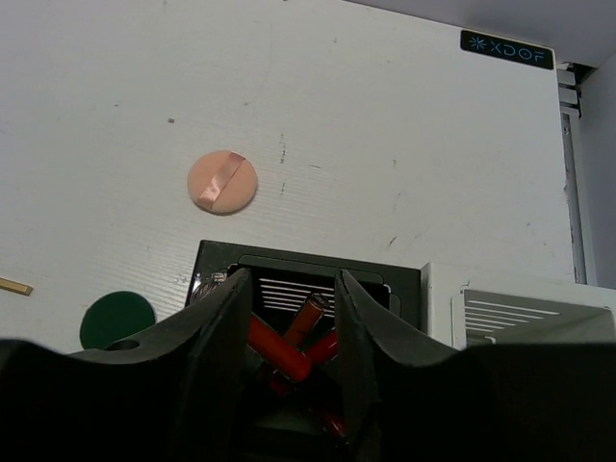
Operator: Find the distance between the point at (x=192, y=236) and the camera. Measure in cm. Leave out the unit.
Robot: 31.5
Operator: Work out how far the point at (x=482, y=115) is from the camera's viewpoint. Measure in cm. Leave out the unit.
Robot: 39.2
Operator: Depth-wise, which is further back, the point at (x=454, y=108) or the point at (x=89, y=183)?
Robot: point at (x=454, y=108)
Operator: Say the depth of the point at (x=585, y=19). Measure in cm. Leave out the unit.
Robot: 40.7
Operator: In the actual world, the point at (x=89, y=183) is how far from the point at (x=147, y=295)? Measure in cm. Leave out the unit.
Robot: 11.7
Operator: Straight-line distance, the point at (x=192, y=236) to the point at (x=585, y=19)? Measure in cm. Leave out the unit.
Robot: 47.2
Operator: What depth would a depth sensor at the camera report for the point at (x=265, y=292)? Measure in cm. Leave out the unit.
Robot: 20.4
